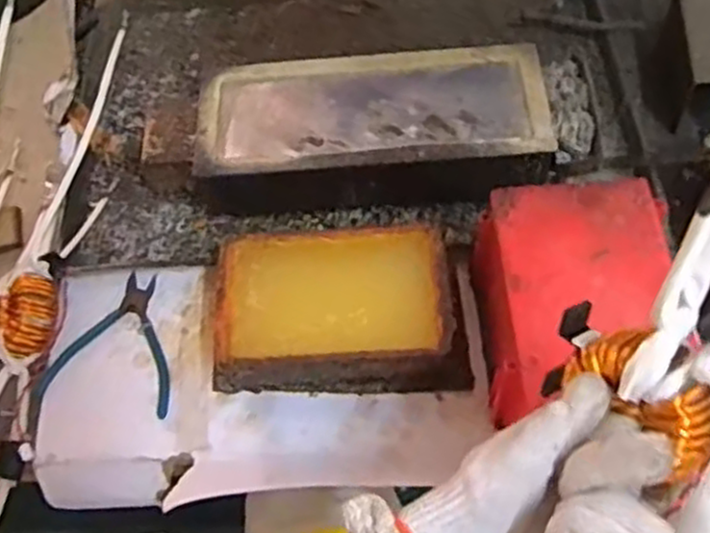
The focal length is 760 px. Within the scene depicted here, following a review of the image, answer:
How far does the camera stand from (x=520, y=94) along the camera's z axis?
0.747m

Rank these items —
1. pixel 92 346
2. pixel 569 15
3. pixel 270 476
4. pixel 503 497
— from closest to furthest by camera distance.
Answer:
pixel 503 497, pixel 270 476, pixel 92 346, pixel 569 15

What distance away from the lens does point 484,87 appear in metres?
0.758

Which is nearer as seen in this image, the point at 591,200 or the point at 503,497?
the point at 503,497

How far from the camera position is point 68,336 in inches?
28.99

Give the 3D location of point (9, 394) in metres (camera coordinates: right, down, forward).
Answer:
(-0.324, 0.120, 0.714)

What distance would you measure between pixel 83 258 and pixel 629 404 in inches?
22.59

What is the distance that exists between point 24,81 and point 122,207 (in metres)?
0.241

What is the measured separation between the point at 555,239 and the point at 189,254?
1.193 ft

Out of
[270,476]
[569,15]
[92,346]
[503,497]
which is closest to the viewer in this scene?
[503,497]

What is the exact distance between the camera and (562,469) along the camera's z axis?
393 mm

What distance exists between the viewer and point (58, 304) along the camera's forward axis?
743mm

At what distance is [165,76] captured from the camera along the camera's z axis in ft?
3.007

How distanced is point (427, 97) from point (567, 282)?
0.824 ft

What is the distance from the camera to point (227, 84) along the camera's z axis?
0.782 metres

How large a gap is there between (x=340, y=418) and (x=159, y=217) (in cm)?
29.6

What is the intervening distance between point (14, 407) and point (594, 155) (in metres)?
0.595

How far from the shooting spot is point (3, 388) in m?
0.710

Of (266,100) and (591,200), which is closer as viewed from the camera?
(591,200)

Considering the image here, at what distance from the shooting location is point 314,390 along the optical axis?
0.687 m

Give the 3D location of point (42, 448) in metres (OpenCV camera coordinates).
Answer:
(-0.280, 0.164, 0.683)

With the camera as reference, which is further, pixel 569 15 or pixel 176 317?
pixel 569 15

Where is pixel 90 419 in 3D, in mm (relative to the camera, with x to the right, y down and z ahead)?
(-241, 140, 697)
